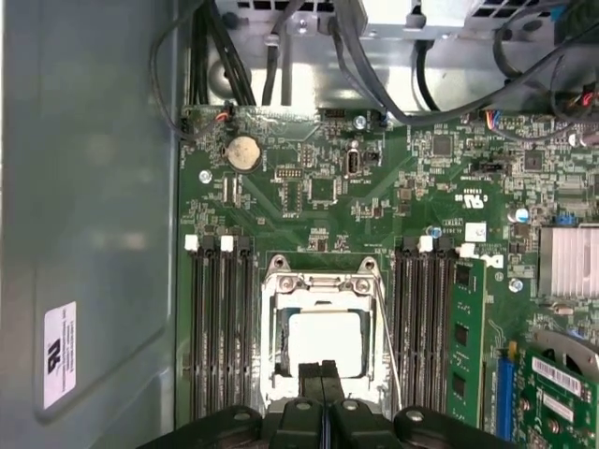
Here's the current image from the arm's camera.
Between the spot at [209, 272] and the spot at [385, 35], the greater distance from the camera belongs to the spot at [209, 272].
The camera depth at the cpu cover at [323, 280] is 223 millimetres.
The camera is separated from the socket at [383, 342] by 228 millimetres.
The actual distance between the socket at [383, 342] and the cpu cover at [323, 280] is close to 54 millimetres.
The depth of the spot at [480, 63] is 243 millimetres.
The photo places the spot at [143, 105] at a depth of 181 millimetres.
